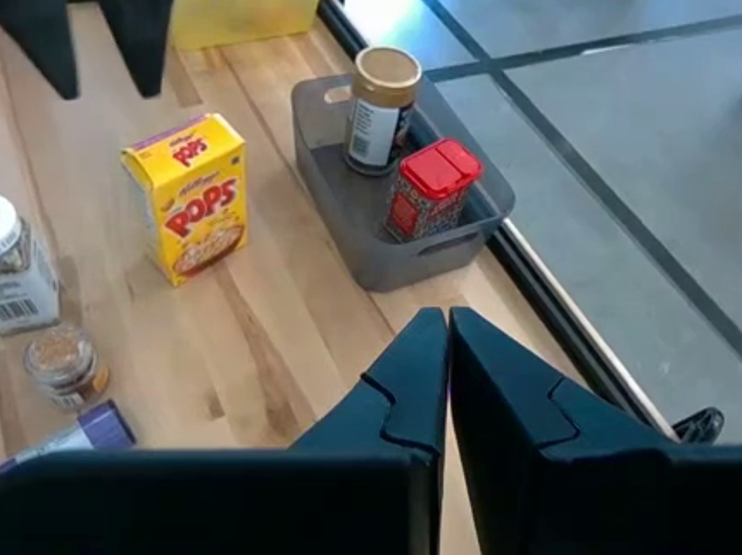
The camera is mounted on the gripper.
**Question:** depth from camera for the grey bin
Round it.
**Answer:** about 18 inches

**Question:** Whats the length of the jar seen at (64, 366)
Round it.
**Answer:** about 2 inches

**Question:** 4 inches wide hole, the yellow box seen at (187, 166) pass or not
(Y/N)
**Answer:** Y

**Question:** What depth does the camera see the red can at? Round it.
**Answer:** about 18 inches

